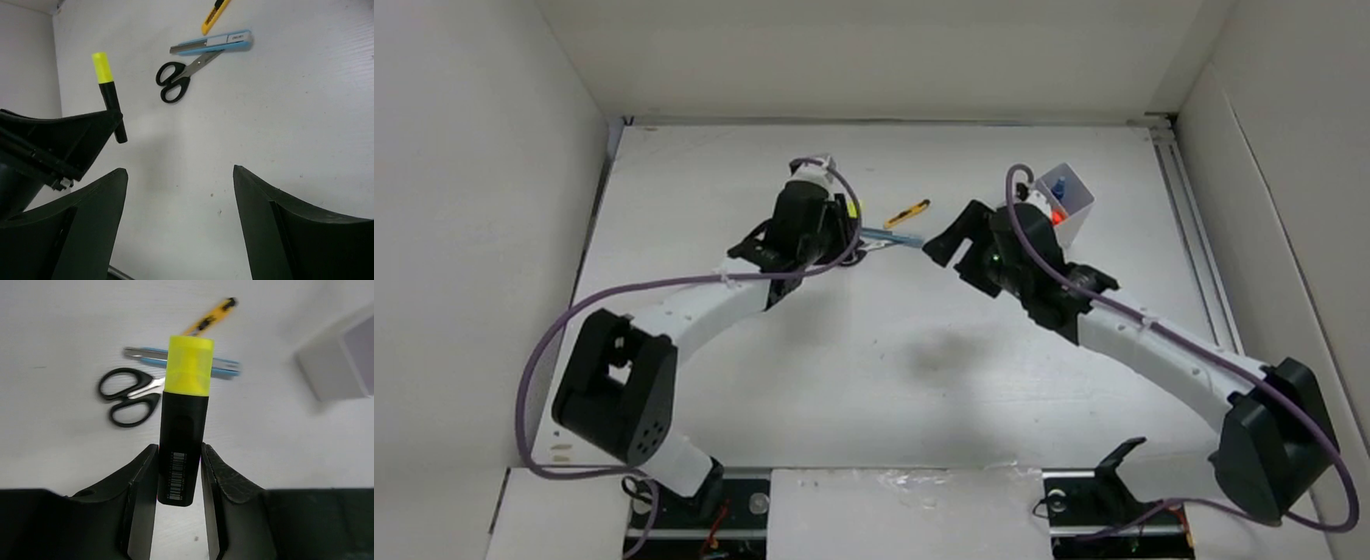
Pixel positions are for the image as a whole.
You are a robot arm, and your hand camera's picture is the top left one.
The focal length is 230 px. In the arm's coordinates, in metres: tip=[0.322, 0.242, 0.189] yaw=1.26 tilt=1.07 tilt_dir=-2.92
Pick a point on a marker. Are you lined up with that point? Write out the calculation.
Marker: pixel (111, 99)
Where the gripper would land if it went straight down: (279, 155)
Error right in the picture ~ -0.136 m
Error up in the picture ~ 0.067 m
Picture right, in the arm's axes = (cos(yaw), sin(yaw)) = (cos(1.26), sin(1.26)) = (0.306, 0.952)
Picture up, in the arm's axes = (-sin(yaw), cos(yaw)) = (-0.952, 0.306)
Move = error right * picture right + error up * picture up = -0.136 * (0.306, 0.952) + 0.067 * (-0.952, 0.306) = (-0.105, -0.109) m
Goal = tip + move = (0.322, 0.242) + (-0.105, -0.109) = (0.217, 0.133) m
Length of the move = sqrt((-0.105)**2 + (-0.109)**2) = 0.151 m
Lined up (within 0.02 m)? 0.151 >= 0.02, so no
